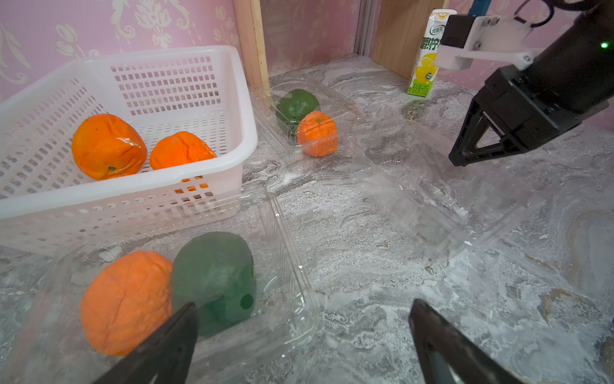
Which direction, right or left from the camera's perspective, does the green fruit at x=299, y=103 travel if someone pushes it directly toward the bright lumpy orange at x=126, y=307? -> left
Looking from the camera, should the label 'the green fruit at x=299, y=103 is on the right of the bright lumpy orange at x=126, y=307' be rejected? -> no
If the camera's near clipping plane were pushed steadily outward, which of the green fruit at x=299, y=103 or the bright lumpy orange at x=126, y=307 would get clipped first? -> the bright lumpy orange
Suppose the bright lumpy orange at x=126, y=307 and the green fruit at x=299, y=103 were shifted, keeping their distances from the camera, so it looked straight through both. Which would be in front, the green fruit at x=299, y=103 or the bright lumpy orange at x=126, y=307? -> the bright lumpy orange
